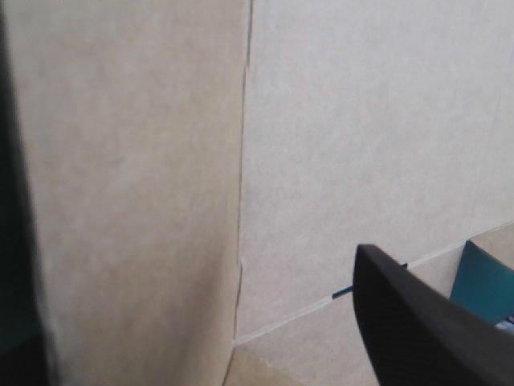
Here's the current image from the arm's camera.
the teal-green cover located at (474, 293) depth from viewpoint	12 inches
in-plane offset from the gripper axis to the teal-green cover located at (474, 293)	right by 6 inches / down by 5 inches
